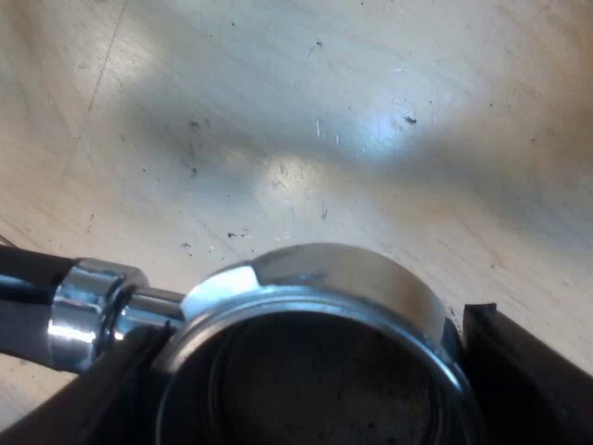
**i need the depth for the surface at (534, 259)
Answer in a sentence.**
The distance between the lens and the surface at (534, 259) is 9.6 in.

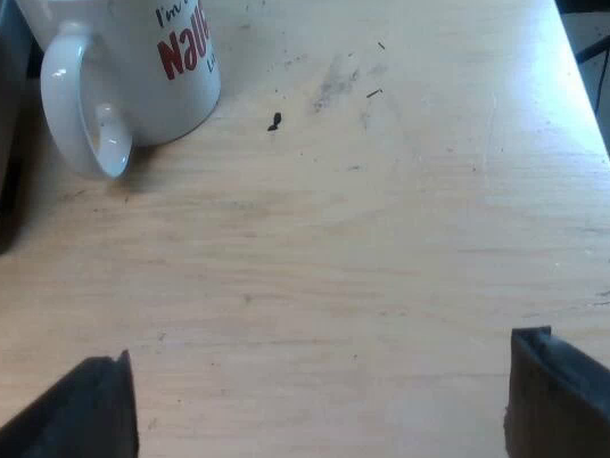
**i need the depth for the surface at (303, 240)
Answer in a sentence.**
The distance between the lens and the surface at (303, 240) is 12.6 in.

